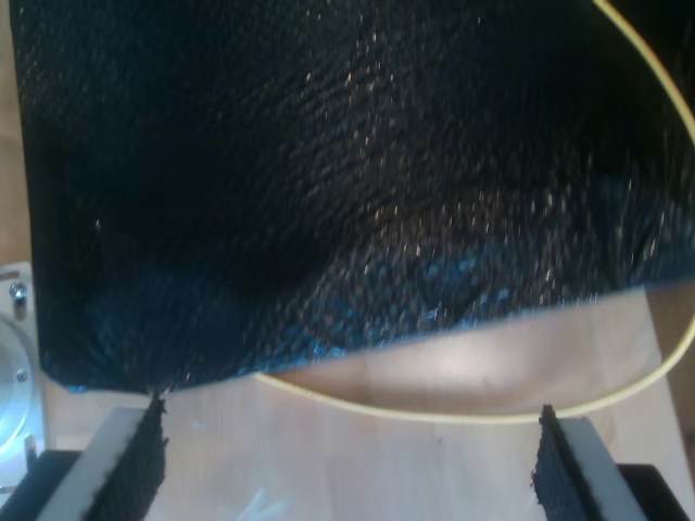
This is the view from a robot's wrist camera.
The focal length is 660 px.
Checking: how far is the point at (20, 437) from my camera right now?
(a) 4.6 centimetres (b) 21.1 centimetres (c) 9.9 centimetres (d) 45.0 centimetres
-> (d) 45.0 centimetres
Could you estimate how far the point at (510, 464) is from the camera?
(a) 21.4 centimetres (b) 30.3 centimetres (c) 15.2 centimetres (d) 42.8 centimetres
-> (d) 42.8 centimetres
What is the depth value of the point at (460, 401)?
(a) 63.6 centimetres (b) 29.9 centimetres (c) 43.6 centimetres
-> (c) 43.6 centimetres
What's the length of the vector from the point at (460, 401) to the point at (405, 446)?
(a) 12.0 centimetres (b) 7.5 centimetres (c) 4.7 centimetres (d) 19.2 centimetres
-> (c) 4.7 centimetres
